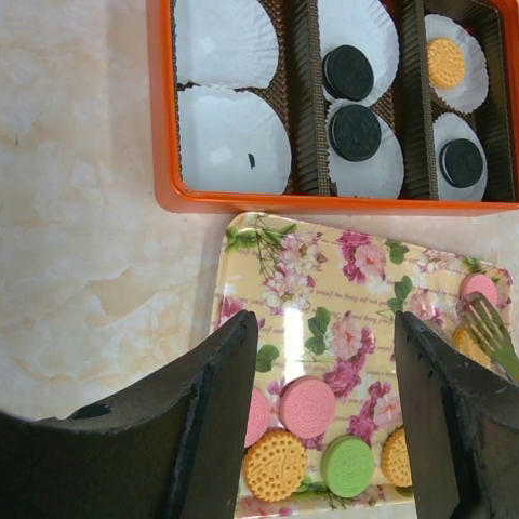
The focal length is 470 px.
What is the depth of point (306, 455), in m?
0.355
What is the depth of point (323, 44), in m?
0.381
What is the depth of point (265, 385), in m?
0.344
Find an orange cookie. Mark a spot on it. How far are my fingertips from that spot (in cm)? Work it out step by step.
Where the fingertips would meet: pixel (324, 320), depth ≈ 14.9 cm
Orange cookie: pixel (446, 64), depth ≈ 44.2 cm
Forward = object depth − fingertip depth = 44.2 − 14.9 = 29.3 cm
Right of the fingertips ≈ 11.5 cm
Down from the fingertips ≈ -20.5 cm
Straight-line distance = √(forward² + right² + down²) = √(29.3² + 11.5² + (-20.5)²) = 37.6 cm
